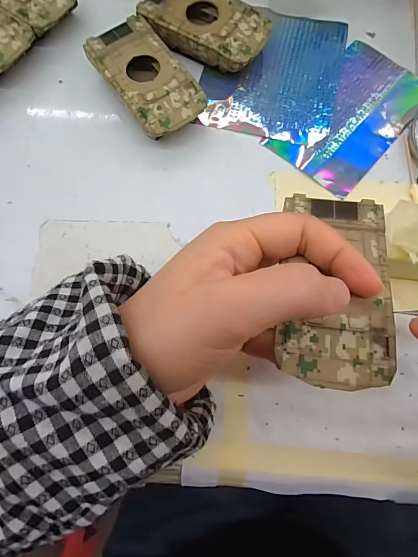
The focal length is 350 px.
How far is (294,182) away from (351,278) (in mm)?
117

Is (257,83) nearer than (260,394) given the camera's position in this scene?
No

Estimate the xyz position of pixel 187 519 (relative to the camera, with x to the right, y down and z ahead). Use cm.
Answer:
(-2.0, 22.5, 32.8)

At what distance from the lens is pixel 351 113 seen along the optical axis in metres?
0.262

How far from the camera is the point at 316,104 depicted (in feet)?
0.876

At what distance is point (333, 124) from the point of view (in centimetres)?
26.0

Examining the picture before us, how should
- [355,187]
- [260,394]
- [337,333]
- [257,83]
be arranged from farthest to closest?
[257,83] → [355,187] → [260,394] → [337,333]

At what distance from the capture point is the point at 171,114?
243mm

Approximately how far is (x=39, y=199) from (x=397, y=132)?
0.265m

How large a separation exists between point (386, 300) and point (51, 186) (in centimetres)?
22.9

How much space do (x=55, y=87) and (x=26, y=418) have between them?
0.259 m

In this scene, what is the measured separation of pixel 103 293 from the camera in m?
0.131

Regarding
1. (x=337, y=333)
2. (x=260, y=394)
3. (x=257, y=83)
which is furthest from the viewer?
(x=257, y=83)

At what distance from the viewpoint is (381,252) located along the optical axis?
0.556ft

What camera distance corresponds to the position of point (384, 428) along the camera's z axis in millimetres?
204

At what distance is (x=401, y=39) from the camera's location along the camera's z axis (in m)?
0.283

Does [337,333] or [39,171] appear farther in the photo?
[39,171]

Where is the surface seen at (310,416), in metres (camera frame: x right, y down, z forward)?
(0.060, 0.082, 0.208)

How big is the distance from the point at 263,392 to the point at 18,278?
0.178 m

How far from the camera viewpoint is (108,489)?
0.130 meters

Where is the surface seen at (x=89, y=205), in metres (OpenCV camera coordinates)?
(-0.085, -0.052, 0.249)

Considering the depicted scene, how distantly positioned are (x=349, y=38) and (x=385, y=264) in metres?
0.225

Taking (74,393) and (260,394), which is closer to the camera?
(74,393)
